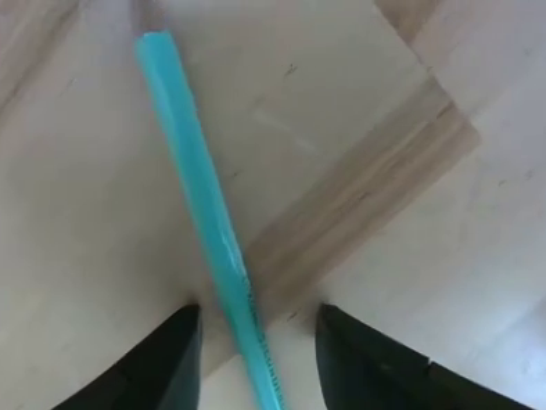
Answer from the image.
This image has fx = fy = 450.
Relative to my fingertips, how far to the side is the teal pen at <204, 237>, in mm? 15 millimeters to the left
